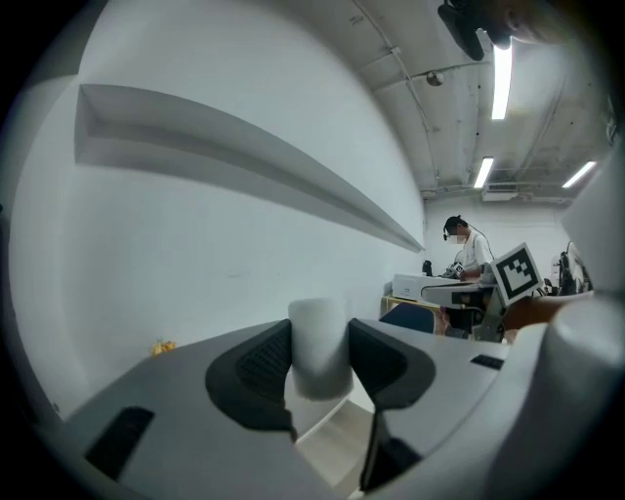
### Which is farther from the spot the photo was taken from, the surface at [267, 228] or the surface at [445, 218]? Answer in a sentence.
In this photo, of the surface at [267, 228] and the surface at [445, 218], the more distant one is the surface at [445, 218].

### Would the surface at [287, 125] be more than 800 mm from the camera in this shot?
No.

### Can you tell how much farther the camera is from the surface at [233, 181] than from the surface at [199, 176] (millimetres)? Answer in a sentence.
Taking the surface at [199, 176] as the reference, the surface at [233, 181] is farther away by 78 mm.

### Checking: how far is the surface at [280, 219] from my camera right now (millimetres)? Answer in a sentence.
The distance from the camera to the surface at [280, 219] is 578 mm.

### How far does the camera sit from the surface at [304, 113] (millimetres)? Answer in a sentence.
In this image, the depth of the surface at [304, 113] is roughly 439 mm.

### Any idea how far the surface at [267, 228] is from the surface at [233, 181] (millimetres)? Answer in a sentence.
Between the surface at [267, 228] and the surface at [233, 181], the distance is 204 mm.

